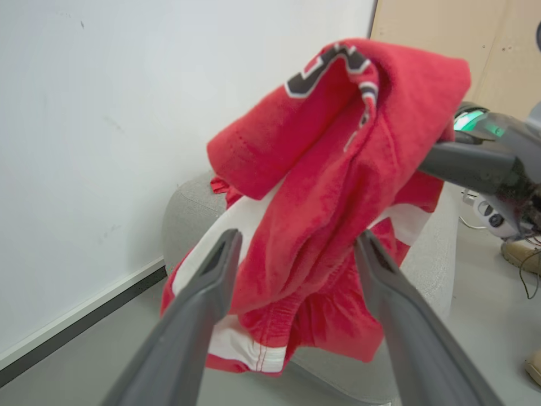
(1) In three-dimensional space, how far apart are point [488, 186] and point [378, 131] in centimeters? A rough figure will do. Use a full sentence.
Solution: Measured point to point, point [488, 186] and point [378, 131] are 9 centimeters apart.
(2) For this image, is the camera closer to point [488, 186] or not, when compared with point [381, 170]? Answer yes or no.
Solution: No
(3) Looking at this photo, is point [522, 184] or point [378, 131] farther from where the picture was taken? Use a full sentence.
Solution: In this photo, of point [522, 184] and point [378, 131], the more distant one is point [522, 184].
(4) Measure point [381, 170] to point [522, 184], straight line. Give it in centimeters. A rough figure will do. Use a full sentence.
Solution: distance from point [381, 170] to point [522, 184] is roughly 10 centimeters
